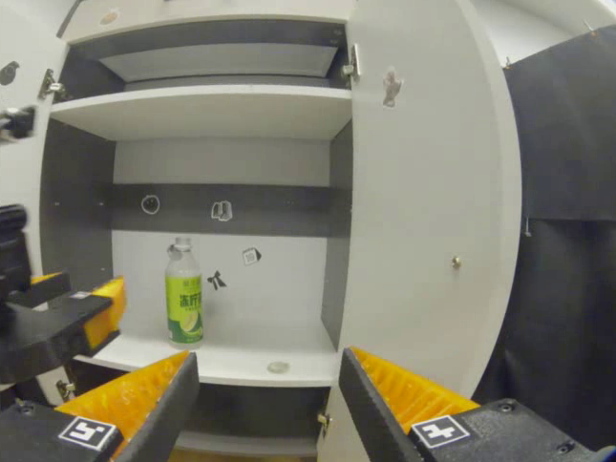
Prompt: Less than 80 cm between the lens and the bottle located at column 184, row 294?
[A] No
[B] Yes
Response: [B] Yes

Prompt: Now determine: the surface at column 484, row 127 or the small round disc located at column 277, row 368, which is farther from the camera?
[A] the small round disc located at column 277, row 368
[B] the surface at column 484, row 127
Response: [A] the small round disc located at column 277, row 368

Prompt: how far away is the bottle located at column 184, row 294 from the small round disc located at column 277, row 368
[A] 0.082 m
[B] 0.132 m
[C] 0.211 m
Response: [C] 0.211 m

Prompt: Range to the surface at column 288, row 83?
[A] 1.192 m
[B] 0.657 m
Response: [B] 0.657 m

